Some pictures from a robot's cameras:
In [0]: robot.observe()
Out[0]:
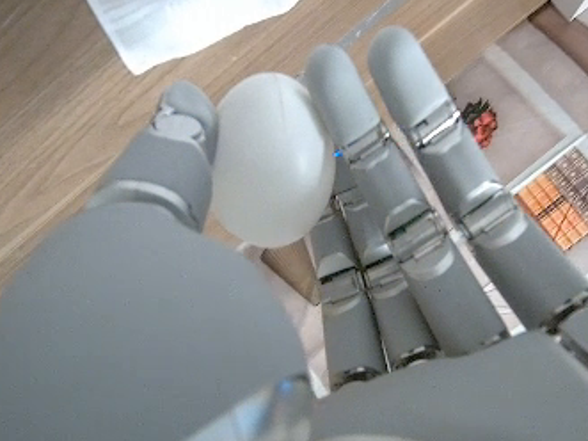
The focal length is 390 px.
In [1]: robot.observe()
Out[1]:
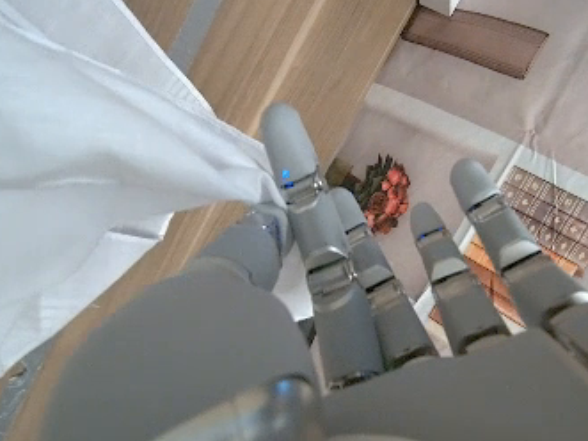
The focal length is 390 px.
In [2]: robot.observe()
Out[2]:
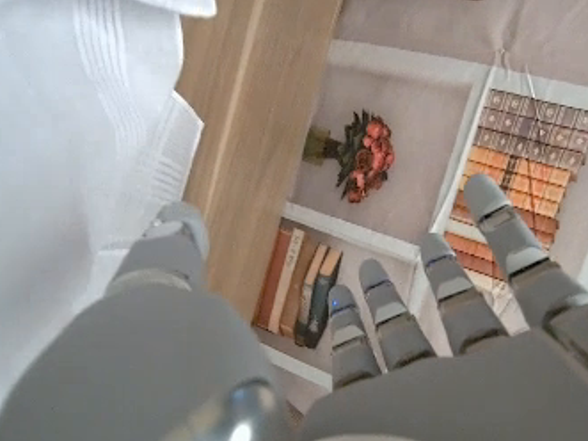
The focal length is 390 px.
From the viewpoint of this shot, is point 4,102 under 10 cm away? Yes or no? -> No
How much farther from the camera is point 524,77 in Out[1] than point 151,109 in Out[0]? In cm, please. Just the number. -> 10.4
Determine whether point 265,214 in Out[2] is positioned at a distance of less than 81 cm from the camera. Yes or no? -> Yes
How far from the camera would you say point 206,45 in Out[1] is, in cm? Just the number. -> 27.1
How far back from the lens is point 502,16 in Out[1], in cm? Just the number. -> 43.4
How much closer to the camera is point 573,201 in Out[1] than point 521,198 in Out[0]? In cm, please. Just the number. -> 17.5
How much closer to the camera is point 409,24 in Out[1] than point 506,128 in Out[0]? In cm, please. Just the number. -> 8.1
